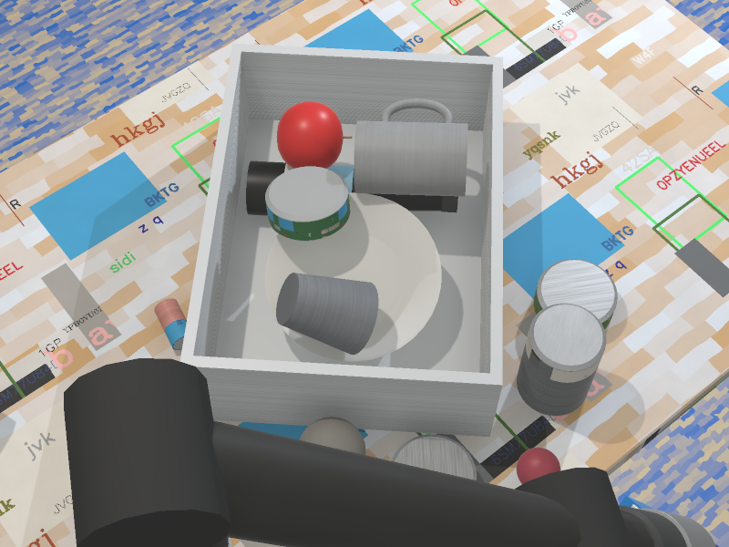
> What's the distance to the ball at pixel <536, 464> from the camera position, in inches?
43.4
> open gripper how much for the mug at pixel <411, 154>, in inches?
4.5
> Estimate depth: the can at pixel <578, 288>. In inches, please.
47.8
